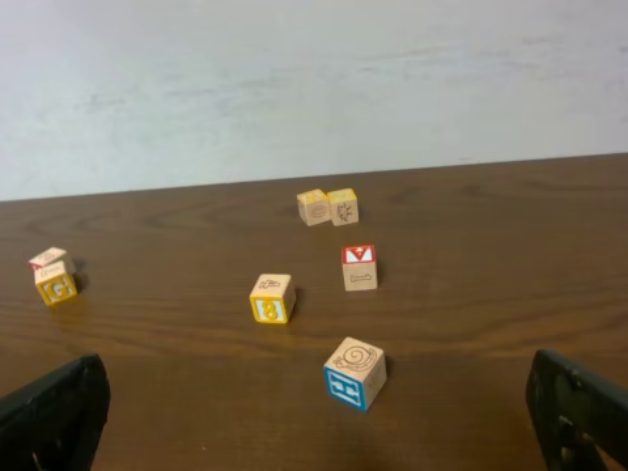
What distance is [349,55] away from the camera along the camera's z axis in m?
0.524

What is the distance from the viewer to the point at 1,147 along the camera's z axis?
66.7 cm

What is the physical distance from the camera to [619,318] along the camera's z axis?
31.7cm

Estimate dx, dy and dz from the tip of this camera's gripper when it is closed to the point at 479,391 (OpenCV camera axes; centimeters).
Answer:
(11.0, 6.8, 18.5)

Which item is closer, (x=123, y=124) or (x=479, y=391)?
(x=479, y=391)

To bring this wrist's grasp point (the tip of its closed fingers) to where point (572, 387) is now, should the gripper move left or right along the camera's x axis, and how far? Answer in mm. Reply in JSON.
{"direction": "right", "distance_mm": 50}

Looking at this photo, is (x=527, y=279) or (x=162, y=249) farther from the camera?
(x=162, y=249)

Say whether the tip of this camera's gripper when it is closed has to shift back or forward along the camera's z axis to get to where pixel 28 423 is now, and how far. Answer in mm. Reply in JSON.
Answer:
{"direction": "back", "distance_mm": 25}

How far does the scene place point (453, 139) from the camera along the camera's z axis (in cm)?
56.3

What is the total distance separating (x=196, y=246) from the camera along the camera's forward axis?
493 millimetres

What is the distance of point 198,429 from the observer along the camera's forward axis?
0.283m

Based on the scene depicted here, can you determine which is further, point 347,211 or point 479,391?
point 347,211

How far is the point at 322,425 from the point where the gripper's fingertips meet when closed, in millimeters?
200

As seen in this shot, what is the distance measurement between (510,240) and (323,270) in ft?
0.615

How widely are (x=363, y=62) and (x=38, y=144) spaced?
20.23 inches

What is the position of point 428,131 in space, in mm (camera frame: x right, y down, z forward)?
(151, -138, 563)

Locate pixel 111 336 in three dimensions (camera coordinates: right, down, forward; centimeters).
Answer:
(-18.1, 9.1, 37.6)

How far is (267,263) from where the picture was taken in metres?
0.444

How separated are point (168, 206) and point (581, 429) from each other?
0.590m

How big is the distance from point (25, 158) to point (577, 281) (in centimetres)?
77.3

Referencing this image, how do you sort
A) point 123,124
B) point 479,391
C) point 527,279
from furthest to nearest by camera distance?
point 123,124 → point 527,279 → point 479,391

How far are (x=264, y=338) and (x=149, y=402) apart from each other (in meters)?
0.098

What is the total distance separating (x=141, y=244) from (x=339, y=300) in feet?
0.906

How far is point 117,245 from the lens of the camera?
0.523 m

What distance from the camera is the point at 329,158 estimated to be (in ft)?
1.975

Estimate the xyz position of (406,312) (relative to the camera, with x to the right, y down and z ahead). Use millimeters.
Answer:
(77, 64, 354)

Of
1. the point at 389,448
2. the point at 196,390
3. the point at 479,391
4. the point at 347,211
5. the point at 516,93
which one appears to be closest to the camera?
the point at 389,448
